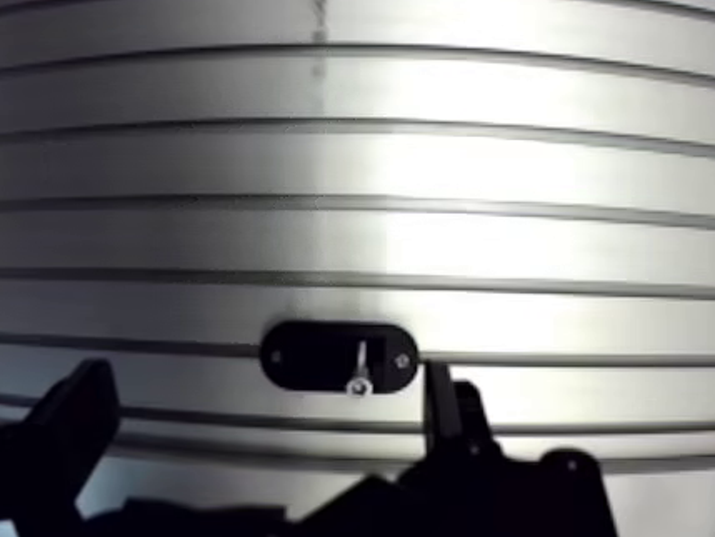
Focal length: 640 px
Distance of point (587, 219) from the lens?
It's about 0.402 m away.

Distance of point (144, 185) from the lens?
It's about 0.413 m away.

Distance of point (392, 382) from the lens?
It's about 0.406 m away.

Distance of point (137, 182) from the lens?
It's about 0.413 m away.

Distance of point (637, 487) from the lens?
It's about 0.406 m away.

